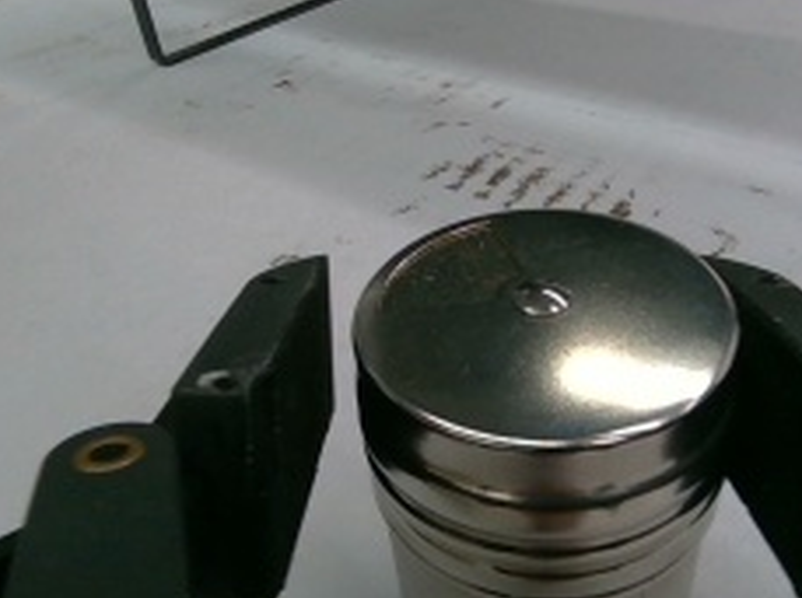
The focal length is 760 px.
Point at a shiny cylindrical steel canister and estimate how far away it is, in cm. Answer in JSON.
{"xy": [548, 333], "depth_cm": 7.9}
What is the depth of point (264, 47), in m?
0.394
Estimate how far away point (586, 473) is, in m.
0.067
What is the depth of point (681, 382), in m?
0.072
